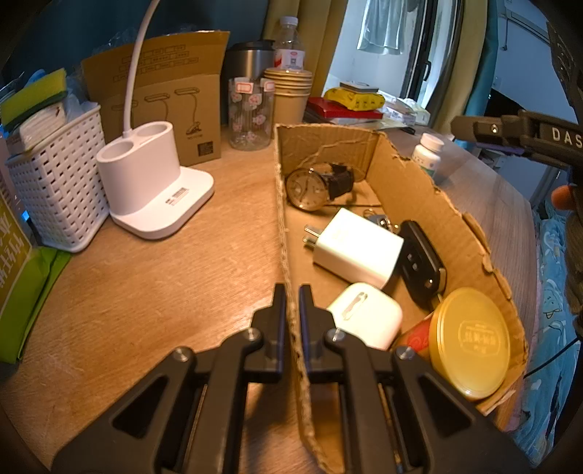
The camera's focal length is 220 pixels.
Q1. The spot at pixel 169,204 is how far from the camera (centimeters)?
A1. 19 centimeters.

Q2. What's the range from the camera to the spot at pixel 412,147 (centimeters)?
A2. 41 centimeters.

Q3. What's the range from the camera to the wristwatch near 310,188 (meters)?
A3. 0.20 meters.

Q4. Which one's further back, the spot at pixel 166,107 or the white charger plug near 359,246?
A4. The spot at pixel 166,107.

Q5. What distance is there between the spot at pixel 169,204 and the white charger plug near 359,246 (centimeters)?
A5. 17 centimeters.

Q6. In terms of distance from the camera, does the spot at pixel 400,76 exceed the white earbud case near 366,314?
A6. Yes.

